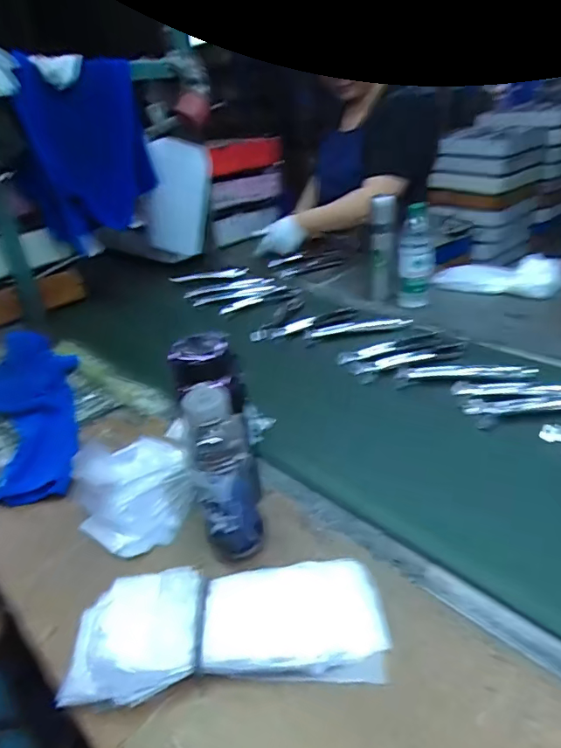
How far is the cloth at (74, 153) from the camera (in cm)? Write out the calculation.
Opposite edges: (83, 58), (83, 255)
Real span ≈ 46.7 cm
Span in the image = 255 - 58 = 197 px
Focal length ≈ 490 px
Depth = focal length · real span / span in the image = 490 · 46.7 / 197 = 116.2 cm
